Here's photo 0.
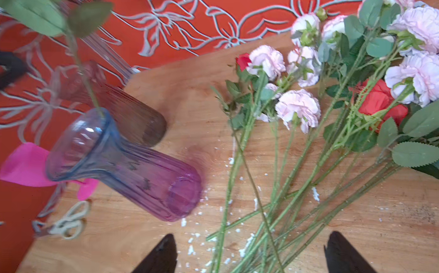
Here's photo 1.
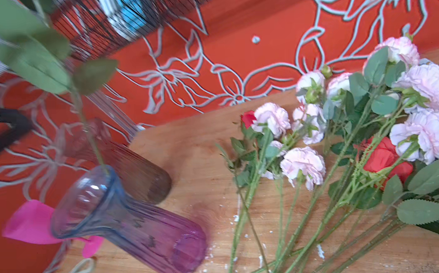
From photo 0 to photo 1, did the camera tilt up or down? up
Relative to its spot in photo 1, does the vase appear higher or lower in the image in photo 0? higher
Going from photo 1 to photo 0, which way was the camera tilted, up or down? down
